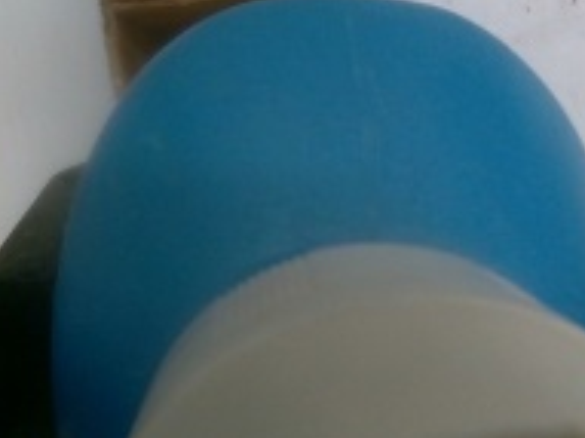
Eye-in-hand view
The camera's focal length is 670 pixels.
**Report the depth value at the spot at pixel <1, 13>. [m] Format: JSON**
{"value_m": 0.394}

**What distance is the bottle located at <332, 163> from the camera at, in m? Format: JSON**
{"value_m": 0.081}

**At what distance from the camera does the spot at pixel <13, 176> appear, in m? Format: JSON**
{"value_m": 0.413}

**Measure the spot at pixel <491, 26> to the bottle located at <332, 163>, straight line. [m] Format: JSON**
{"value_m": 0.359}

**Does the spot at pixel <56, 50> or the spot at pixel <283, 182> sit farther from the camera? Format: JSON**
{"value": "spot at pixel <56, 50>"}

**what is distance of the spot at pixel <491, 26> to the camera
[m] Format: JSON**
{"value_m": 0.403}

